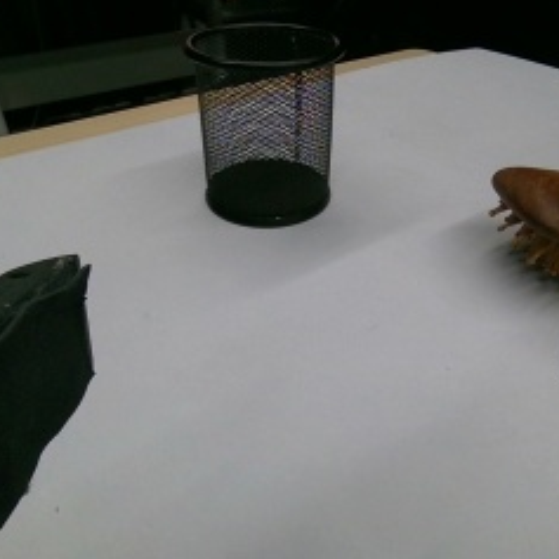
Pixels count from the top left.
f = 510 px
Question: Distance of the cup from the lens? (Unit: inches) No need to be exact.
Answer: 12 in.

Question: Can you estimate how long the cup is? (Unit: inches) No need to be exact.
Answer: Probably 5 in.

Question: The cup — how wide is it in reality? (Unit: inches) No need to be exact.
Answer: About 3 in.

